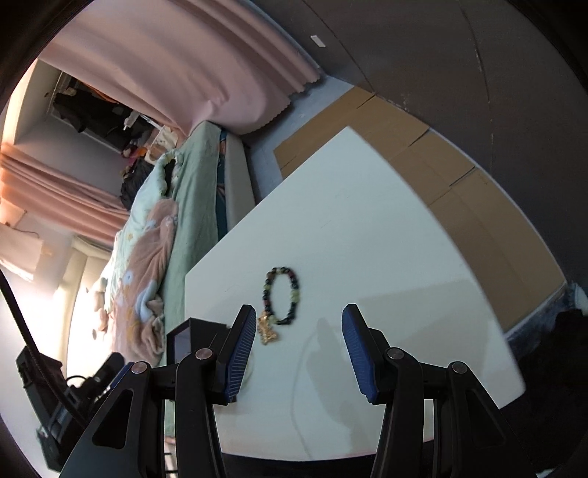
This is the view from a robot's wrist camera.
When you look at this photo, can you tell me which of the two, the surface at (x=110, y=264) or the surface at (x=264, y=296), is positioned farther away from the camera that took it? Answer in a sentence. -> The surface at (x=110, y=264), it's more distant.
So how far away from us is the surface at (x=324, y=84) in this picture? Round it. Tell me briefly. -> Looks like 50 inches.
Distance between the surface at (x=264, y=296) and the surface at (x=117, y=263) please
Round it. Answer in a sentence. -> It comes to 52 inches.
